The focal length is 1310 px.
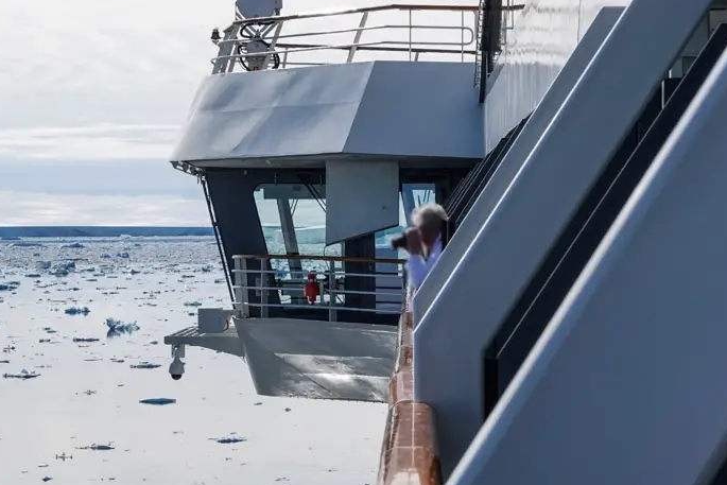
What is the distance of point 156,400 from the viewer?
52814mm

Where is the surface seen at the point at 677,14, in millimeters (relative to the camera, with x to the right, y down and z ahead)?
(507, -368, 2105)

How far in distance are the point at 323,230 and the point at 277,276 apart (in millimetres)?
830

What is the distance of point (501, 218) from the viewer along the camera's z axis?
2483 mm

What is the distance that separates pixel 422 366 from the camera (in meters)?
3.02

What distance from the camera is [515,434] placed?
3.08 ft

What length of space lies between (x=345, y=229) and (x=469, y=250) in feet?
38.3

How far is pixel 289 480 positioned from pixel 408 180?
31.6 meters

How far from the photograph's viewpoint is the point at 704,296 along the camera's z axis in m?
0.91

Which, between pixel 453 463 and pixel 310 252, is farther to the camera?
pixel 310 252

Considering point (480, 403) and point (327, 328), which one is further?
point (327, 328)

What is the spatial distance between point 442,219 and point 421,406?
3.09 metres

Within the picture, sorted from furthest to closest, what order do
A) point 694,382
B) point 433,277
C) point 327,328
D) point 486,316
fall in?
point 327,328, point 433,277, point 486,316, point 694,382

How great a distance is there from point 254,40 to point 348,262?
3188mm

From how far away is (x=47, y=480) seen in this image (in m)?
43.8

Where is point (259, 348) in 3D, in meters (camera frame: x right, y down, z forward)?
(-1.09, 1.11, 13.82)

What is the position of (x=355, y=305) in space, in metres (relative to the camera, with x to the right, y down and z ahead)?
(-0.10, 0.73, 15.42)

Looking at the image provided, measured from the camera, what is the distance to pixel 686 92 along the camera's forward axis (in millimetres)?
2516

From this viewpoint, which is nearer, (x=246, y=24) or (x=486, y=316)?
(x=486, y=316)

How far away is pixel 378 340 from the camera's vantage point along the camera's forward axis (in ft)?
42.8

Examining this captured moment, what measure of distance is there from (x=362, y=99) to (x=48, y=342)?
59.1m

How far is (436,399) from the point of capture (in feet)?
10.0

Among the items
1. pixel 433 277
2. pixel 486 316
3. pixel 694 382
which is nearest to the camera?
pixel 694 382
